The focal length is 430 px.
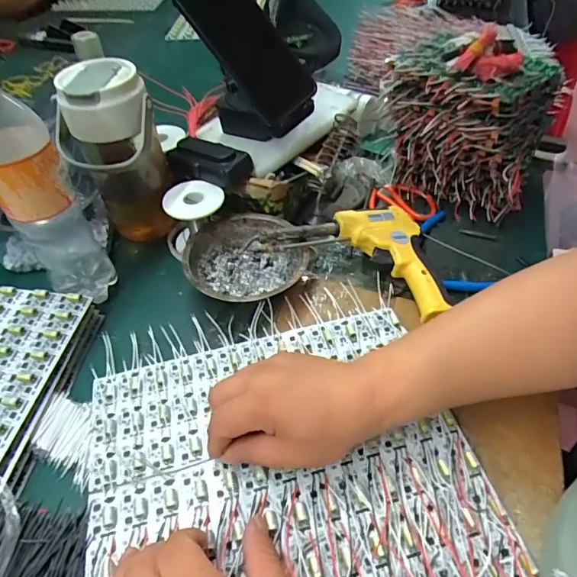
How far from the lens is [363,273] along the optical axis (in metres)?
0.47

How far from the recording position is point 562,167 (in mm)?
572

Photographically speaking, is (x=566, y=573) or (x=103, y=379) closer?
(x=566, y=573)

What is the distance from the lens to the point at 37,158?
339 millimetres

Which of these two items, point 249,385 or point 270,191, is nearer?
point 249,385

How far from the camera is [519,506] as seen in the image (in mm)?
314

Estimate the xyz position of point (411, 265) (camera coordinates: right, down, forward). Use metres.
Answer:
(0.123, -0.023, 0.434)

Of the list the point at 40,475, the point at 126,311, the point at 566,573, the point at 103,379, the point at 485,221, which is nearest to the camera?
the point at 566,573

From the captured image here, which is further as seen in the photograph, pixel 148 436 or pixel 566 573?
pixel 148 436

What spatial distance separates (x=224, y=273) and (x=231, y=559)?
25.0cm

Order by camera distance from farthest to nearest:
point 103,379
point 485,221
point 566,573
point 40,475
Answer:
point 485,221, point 103,379, point 40,475, point 566,573

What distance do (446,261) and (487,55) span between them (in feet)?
0.69

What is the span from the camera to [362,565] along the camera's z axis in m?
0.29

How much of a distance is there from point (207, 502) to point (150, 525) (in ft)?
0.14

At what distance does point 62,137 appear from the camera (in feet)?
1.42

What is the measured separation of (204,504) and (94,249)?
0.918ft

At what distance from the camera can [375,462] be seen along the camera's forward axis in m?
0.34

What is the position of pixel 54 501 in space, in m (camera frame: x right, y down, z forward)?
(-0.178, 0.162, 0.329)

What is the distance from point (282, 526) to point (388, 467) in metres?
0.09

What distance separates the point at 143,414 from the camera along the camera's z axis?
0.37m

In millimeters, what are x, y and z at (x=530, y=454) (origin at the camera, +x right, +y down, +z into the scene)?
(189, 130, 340)

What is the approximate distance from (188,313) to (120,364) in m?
0.08

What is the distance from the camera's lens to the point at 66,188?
1.223 ft
